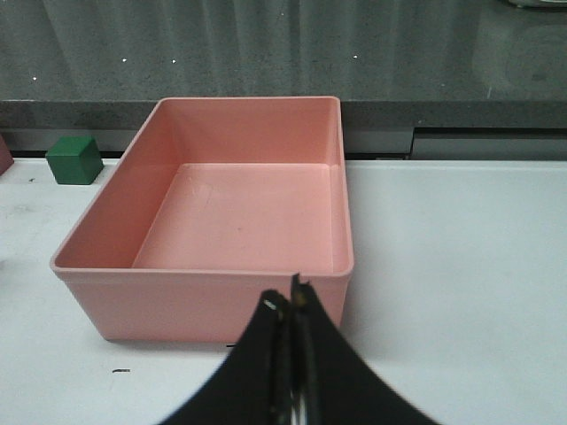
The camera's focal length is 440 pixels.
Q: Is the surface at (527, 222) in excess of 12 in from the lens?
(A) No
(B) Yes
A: (B) Yes
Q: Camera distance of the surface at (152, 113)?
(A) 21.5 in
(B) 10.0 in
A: (A) 21.5 in
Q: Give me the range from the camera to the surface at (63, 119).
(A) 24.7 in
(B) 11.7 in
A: (A) 24.7 in
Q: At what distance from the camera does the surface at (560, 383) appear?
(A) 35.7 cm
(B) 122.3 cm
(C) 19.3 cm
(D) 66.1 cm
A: (A) 35.7 cm
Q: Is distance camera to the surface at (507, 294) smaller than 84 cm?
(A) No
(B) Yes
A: (B) Yes
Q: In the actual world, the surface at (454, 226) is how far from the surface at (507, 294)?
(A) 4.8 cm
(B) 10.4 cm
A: (B) 10.4 cm
